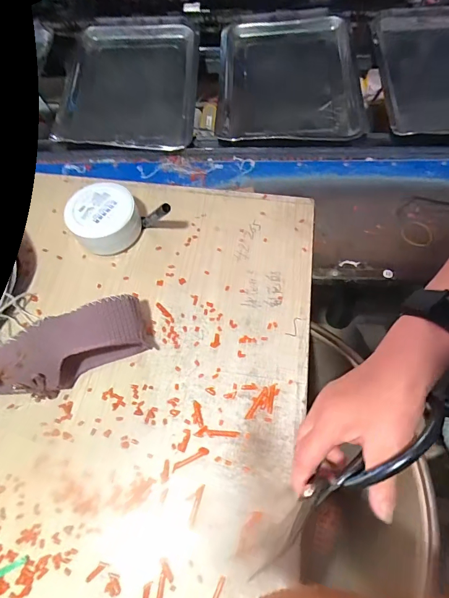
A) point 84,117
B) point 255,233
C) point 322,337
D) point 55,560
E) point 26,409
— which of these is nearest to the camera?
point 55,560

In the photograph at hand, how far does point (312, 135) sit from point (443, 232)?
275 millimetres

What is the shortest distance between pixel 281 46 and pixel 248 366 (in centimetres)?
75.0

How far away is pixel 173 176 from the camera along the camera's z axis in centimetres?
67.8

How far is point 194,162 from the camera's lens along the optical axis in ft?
2.271

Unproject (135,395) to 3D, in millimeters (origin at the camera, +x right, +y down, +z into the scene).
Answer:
(-117, 125, 470)

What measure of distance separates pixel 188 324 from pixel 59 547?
0.296 m

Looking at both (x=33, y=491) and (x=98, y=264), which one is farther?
(x=98, y=264)

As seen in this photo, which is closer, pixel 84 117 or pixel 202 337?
pixel 202 337

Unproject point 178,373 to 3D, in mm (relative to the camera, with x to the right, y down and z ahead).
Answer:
(-61, 99, 481)

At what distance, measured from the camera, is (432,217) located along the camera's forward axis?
61.4 centimetres

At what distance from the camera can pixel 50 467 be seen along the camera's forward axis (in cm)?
43.3

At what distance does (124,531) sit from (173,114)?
0.787 meters

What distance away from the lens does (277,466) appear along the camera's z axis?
17.09 inches

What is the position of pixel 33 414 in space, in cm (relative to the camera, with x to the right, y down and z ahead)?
(-24.3, 14.7, 45.9)

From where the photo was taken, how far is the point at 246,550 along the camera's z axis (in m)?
0.396

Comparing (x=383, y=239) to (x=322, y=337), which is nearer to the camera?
(x=322, y=337)

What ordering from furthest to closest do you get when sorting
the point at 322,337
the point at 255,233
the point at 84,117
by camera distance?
the point at 84,117
the point at 255,233
the point at 322,337

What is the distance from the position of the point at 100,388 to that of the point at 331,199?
1.582 ft

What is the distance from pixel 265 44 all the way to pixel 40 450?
0.914 meters

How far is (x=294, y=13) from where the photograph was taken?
2.754 ft

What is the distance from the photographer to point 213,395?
1.536 feet

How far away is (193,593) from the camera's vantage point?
15.05 inches
